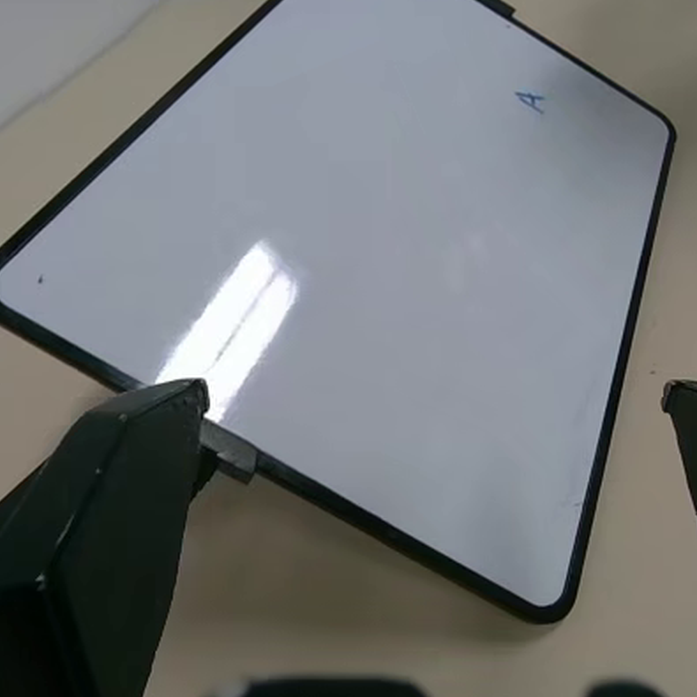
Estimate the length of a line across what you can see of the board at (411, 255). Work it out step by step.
Actual span ≈ 20.2 cm
Endpoints: (151, 108), (622, 376)
Span in pixels = √((622 − 151)² + (376 − 108)²) = 542 px
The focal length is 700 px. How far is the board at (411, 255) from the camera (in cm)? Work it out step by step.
Depth = focal length × actual span / span in pixels = 700 × 20.2 / 542 = 26.1 cm
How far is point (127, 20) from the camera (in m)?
0.799
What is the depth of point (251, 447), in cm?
20.2
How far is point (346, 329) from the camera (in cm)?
23.5
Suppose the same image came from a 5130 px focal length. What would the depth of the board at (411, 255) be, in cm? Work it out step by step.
Depth = focal length × actual span / span in pixels = 5130 × 20.2 / 542 = 191.2 cm
